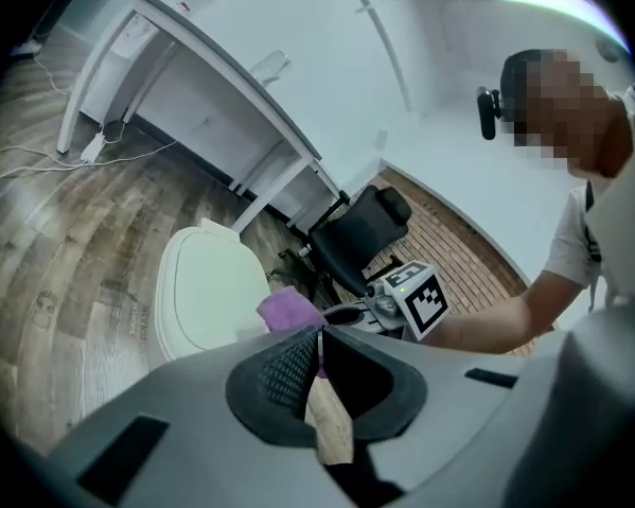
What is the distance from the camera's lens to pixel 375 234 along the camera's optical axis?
1.24 m

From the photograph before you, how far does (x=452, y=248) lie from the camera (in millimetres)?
1087

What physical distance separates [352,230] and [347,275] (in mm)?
472

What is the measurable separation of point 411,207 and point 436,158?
59.3 centimetres

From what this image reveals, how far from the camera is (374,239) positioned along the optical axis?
1237 mm

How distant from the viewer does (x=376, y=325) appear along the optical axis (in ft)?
0.56

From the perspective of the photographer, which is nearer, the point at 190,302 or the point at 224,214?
the point at 190,302

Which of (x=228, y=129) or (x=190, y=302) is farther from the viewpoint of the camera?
(x=228, y=129)

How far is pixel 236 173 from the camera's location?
4.263ft

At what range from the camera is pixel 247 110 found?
3.080 ft

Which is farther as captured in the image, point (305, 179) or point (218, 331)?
point (305, 179)

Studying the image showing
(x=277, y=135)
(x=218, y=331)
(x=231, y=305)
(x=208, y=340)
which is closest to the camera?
(x=208, y=340)

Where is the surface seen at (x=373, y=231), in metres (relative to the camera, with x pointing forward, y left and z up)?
(1.234, -0.449, 0.177)

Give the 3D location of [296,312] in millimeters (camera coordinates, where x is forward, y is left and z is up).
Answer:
(186, 25, -70)

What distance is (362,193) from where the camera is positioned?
1.24 m

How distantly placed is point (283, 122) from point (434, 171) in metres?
1.44

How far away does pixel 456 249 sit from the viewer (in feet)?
3.49

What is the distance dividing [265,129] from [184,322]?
1495mm

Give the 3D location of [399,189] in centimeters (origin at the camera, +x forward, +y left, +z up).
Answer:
(151.1, -86.1, 68.0)

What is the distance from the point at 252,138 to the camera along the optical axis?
1.12m

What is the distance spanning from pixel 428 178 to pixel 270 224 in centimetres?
162.1

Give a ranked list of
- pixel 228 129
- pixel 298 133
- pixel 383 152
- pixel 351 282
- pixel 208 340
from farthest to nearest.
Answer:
pixel 383 152 > pixel 228 129 > pixel 351 282 > pixel 298 133 > pixel 208 340

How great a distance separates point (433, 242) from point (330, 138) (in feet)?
4.40
